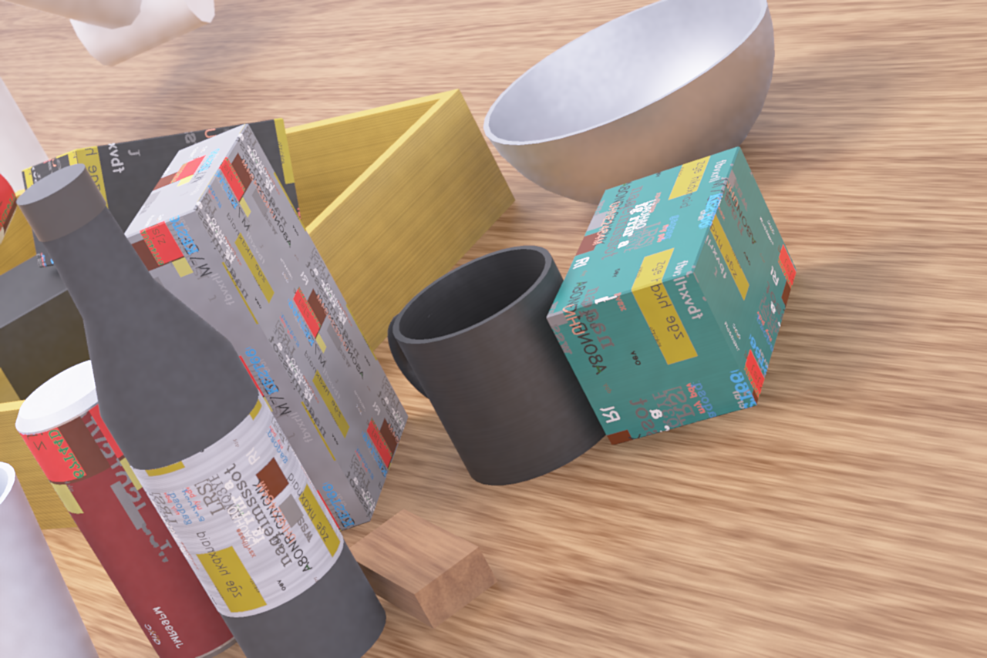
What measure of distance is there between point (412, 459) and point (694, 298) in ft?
0.641

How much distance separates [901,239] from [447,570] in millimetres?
278

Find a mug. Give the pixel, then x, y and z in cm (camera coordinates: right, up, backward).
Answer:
(496, 366), at (0.1, -1.6, -103.5)

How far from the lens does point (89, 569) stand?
1.196m

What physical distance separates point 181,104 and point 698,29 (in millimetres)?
698

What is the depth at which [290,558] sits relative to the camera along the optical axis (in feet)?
3.165

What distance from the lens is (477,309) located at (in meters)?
1.105

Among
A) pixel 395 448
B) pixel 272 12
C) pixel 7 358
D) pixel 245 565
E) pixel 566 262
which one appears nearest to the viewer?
pixel 245 565

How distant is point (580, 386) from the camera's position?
105.3 centimetres

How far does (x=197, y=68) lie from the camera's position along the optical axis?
6.624 feet

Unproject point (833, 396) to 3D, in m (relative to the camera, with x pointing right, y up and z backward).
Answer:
(0.142, -0.028, -0.998)

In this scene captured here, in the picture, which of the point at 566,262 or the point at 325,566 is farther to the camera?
the point at 566,262

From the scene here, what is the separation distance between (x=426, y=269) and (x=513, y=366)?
288mm

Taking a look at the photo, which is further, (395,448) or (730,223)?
(395,448)

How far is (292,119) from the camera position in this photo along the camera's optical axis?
1.746 meters

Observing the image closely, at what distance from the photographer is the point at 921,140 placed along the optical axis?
1189 mm

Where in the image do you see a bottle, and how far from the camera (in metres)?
(204, 442), 0.941 metres

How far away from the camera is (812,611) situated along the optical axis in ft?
2.831

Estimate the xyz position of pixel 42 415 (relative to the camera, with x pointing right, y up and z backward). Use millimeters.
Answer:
(-190, -36, -1004)
